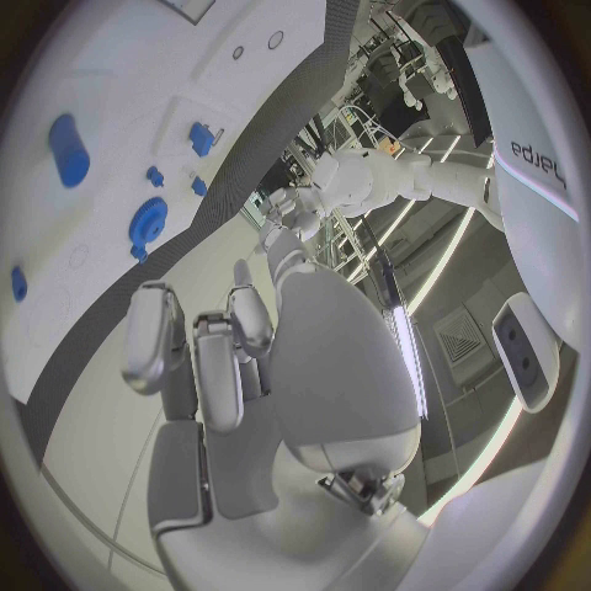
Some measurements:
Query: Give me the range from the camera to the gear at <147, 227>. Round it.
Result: 16 centimeters
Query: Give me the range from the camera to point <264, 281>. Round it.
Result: 133 centimeters
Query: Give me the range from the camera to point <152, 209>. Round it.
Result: 16 centimeters
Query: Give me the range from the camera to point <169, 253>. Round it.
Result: 33 centimeters
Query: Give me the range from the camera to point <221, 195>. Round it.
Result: 39 centimeters
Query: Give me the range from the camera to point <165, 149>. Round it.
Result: 12 centimeters
